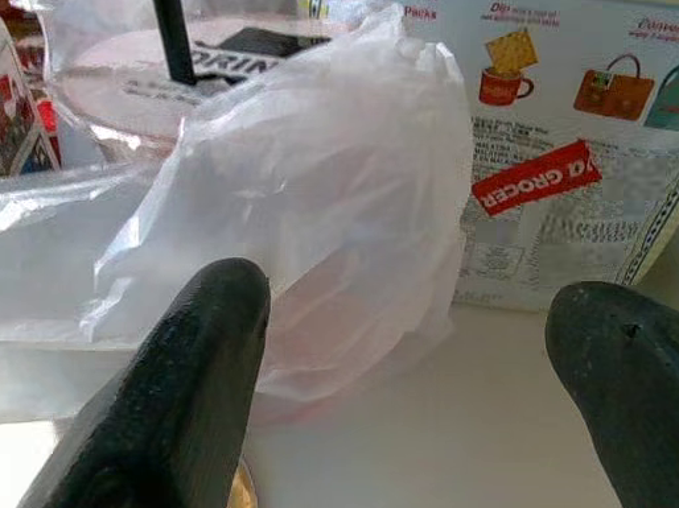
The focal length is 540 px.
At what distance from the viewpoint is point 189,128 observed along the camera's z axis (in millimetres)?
106

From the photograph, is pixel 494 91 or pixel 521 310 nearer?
pixel 494 91

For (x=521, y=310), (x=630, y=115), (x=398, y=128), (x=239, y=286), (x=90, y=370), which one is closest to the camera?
(x=239, y=286)

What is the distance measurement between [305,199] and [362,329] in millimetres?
48

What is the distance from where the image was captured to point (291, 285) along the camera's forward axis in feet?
0.367

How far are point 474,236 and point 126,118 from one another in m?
0.142

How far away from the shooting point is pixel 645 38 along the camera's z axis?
0.146m

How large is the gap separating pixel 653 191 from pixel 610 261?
3.9cm

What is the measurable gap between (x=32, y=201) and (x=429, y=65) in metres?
0.091

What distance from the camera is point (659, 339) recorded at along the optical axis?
0.228ft

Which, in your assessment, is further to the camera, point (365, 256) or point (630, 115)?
point (630, 115)

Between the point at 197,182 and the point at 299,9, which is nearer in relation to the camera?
the point at 197,182

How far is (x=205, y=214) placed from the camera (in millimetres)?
99

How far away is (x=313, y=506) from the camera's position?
0.176 metres

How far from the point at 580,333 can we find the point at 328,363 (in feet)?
0.249

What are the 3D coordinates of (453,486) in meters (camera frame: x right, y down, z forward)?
(0.040, 0.081, 0.182)

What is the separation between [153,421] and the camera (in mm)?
58

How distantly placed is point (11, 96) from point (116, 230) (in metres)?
0.091

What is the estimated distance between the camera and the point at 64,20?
0.149 m

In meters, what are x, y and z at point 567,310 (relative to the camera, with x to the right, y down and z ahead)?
(0.041, 0.010, 0.093)

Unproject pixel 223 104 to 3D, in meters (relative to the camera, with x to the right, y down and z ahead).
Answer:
(-0.024, -0.030, 0.110)

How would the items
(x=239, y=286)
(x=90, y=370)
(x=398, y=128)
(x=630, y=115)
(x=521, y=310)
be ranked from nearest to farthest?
1. (x=239, y=286)
2. (x=398, y=128)
3. (x=90, y=370)
4. (x=630, y=115)
5. (x=521, y=310)

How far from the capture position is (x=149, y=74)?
13.5 cm
